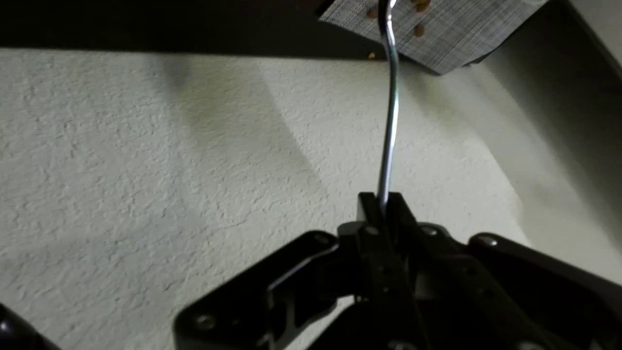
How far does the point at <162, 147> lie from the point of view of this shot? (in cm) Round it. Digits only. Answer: 26
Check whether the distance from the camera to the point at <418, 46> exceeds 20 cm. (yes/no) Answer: yes
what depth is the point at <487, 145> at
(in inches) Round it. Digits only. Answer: 20
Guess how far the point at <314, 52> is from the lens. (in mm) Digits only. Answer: 377
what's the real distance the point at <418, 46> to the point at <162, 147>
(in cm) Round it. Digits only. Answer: 33
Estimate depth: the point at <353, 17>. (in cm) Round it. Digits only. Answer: 34
